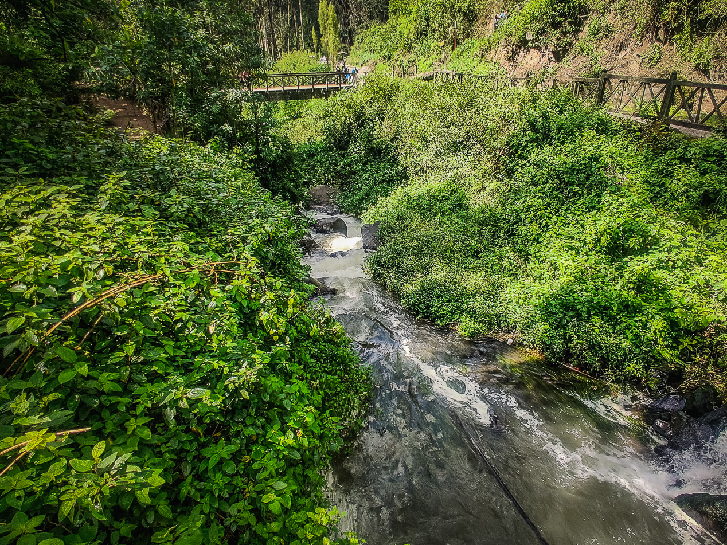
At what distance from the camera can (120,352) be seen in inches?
90.1

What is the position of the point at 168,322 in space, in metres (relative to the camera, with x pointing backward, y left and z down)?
(-2.79, 1.39, 0.34)

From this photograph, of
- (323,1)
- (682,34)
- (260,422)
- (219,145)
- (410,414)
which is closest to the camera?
(260,422)

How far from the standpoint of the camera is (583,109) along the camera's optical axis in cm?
985

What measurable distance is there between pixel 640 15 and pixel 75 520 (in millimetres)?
21557

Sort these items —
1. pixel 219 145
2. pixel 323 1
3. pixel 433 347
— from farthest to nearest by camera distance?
pixel 323 1, pixel 219 145, pixel 433 347

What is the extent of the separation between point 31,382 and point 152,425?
2.52 ft

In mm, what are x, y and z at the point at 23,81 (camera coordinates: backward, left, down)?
(-7618, 6762, -3864)

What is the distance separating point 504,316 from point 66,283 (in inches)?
281

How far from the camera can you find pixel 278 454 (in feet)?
9.41

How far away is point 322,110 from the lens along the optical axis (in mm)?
21455

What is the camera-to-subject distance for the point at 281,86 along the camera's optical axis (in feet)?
88.5

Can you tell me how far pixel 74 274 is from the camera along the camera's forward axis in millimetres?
2458

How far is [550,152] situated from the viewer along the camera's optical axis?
939cm

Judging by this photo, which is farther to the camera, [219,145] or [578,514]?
[219,145]

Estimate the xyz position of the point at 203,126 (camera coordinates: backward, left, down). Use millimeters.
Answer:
(-10210, 4358, -4072)

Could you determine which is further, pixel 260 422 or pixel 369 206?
pixel 369 206

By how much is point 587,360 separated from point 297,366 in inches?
213

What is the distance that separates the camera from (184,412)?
7.75 ft

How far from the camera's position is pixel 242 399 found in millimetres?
2791

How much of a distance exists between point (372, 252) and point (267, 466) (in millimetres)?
9760

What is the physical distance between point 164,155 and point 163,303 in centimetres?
320
